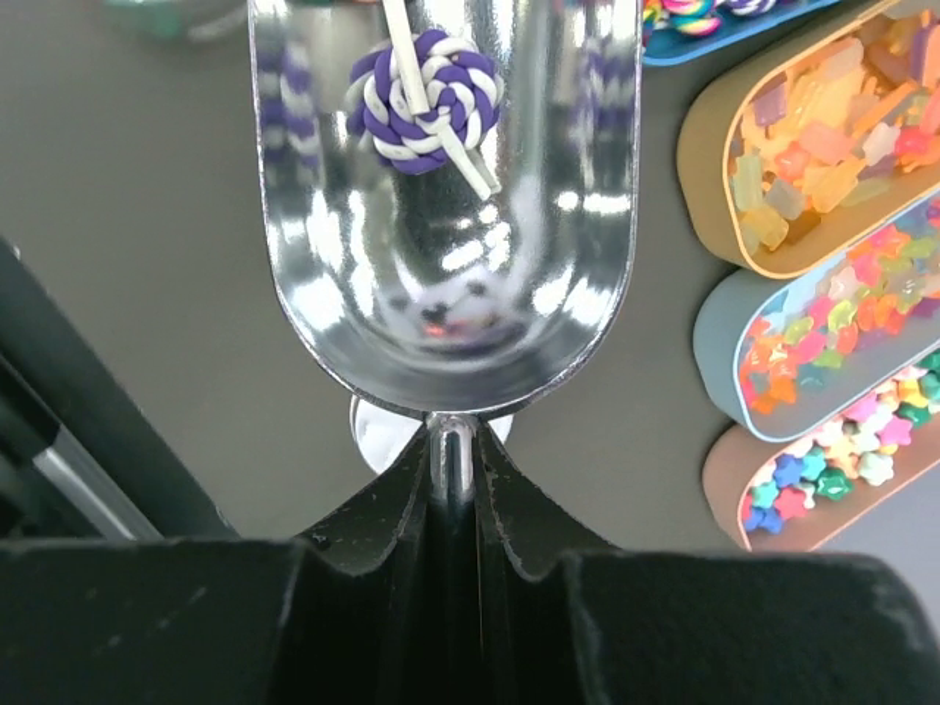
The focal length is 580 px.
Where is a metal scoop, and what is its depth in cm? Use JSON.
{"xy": [448, 250], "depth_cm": 10.2}
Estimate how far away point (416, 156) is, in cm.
9.6
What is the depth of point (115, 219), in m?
0.228
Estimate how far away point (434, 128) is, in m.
0.094
